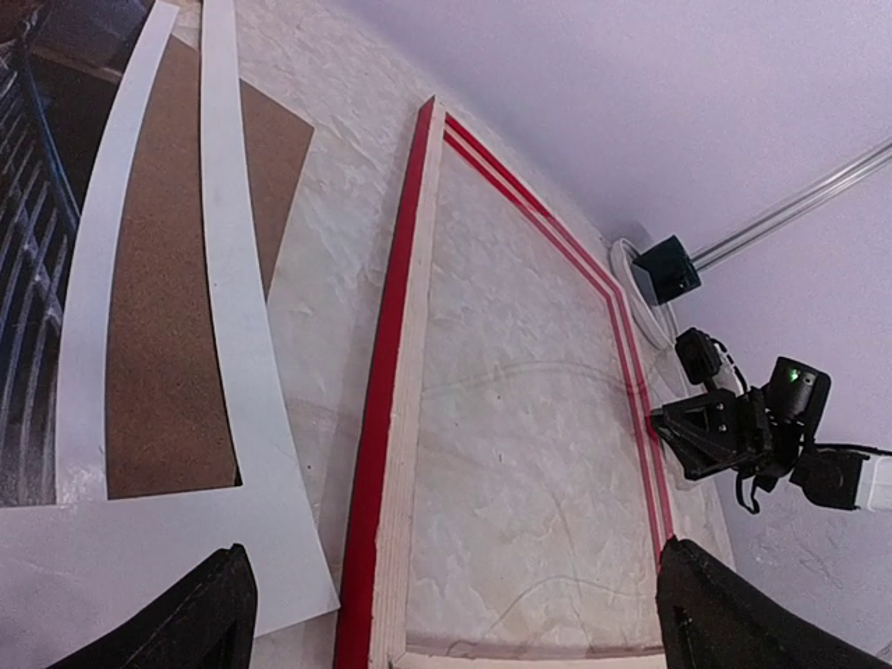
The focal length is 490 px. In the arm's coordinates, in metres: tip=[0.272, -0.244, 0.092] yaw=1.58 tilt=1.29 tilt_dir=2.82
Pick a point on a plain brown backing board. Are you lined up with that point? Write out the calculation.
Plain brown backing board: pixel (169, 439)
Going straight down, the gripper lands at: (270, 602)
Gap right in the picture: about -0.045 m
Gap up in the picture: about 0.042 m
Picture right, in the arm's axes = (cos(yaw), sin(yaw)) = (cos(1.58), sin(1.58)) = (-0.009, 1.000)
Picture up, in the arm's axes = (-sin(yaw), cos(yaw)) = (-1.000, -0.009)
Move = gap right * picture right + gap up * picture up = -0.045 * (-0.009, 1.000) + 0.042 * (-1.000, -0.009) = (-0.042, -0.045) m
Target = tip + move = (0.272, -0.244) + (-0.042, -0.045) = (0.230, -0.289) m
Length of the move = sqrt((-0.042)^2 + (-0.045)^2) = 0.062 m
Lined up (within 0.02 m)? 0.062 >= 0.02, so no
